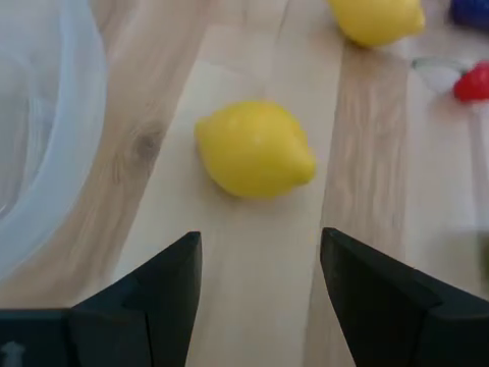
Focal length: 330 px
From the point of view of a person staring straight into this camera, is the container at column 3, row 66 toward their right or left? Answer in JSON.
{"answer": "right"}

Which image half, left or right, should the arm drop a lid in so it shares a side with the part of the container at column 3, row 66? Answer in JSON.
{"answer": "left"}

